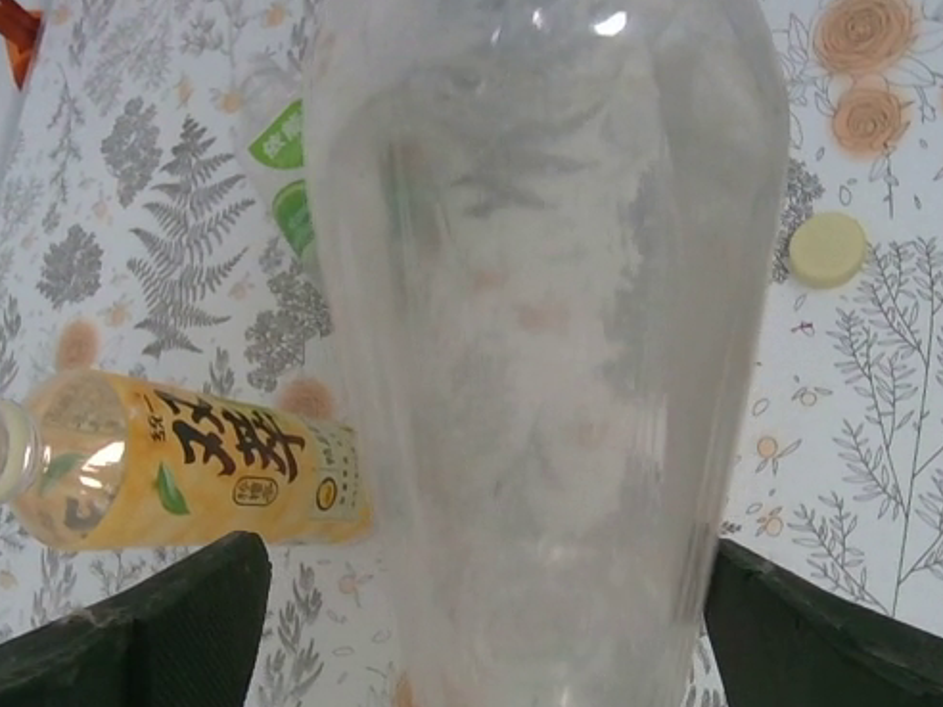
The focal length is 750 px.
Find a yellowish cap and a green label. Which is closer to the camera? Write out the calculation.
Yellowish cap: pixel (828, 244), depth ≈ 31.6 cm
Green label: pixel (292, 209), depth ≈ 36.7 cm
Comparison: 31.6 < 36.7
Closer to the camera: yellowish cap
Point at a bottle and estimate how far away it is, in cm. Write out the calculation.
Pixel: (112, 462)
Edges: (142, 382), (142, 545)
Size in the image = 545 − 382 = 163 px
True size ≈ 5.6 cm
Depth = focal length × true size ÷ size in the image = 750 × 5.6 ÷ 163 = 25.8 cm
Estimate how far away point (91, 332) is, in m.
0.50
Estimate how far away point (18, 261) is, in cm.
53.6
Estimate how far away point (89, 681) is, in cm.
8.6
